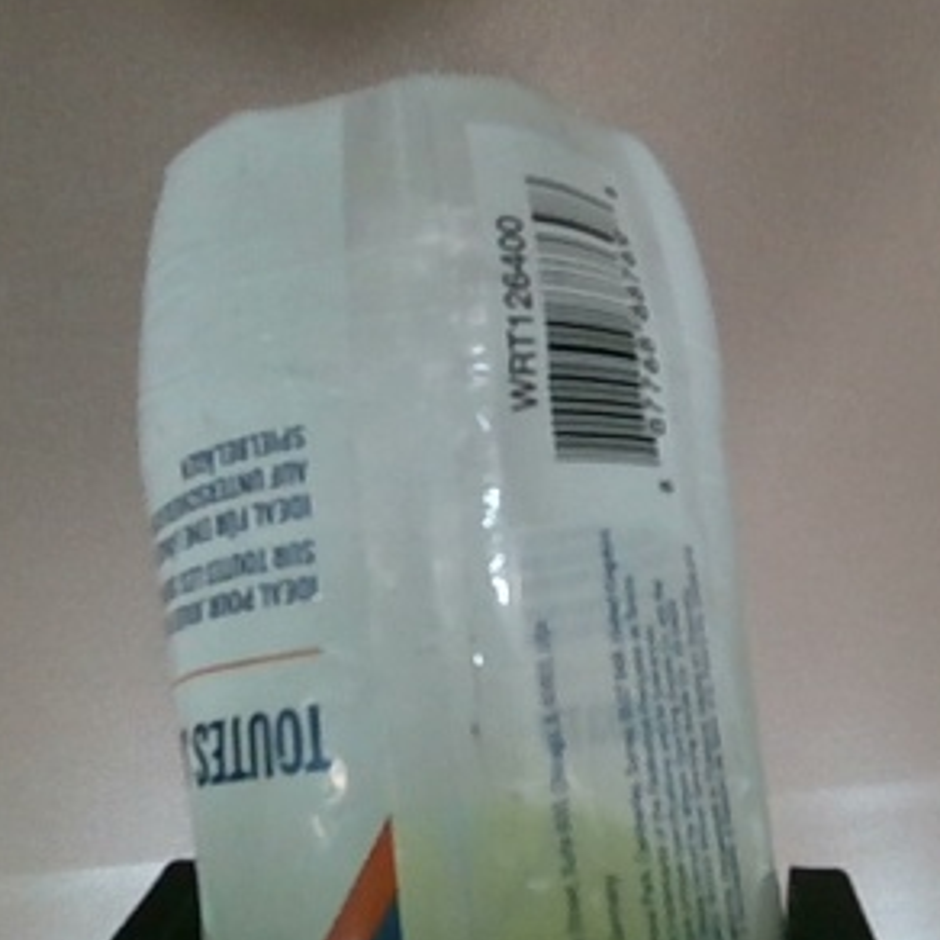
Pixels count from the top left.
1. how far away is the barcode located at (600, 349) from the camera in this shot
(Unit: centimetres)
Roughly 13.5 centimetres.
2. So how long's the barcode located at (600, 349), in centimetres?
I make the barcode located at (600, 349) about 3.1 centimetres.
